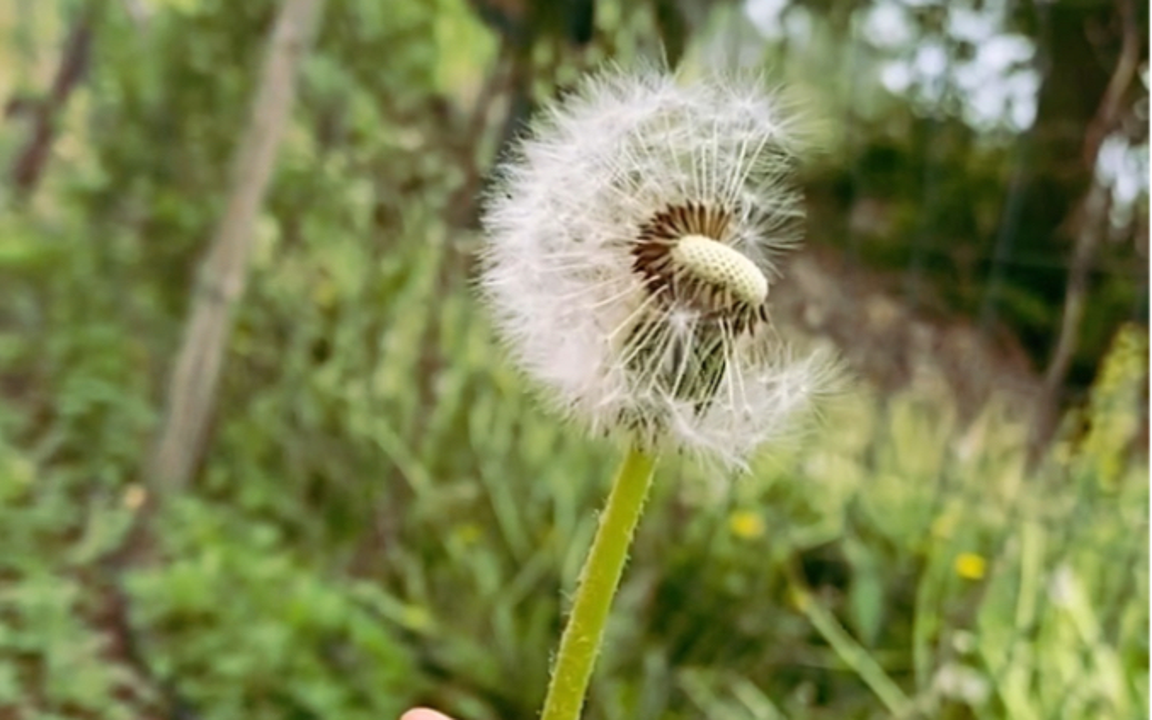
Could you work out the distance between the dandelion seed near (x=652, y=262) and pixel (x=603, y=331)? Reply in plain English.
About 1.2 cm.
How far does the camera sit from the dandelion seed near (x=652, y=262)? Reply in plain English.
It's roughly 22.7 cm from the lens.
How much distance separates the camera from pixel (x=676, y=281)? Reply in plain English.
That's 22.2 cm.
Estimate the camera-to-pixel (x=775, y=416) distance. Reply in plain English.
Roughly 24.5 cm.
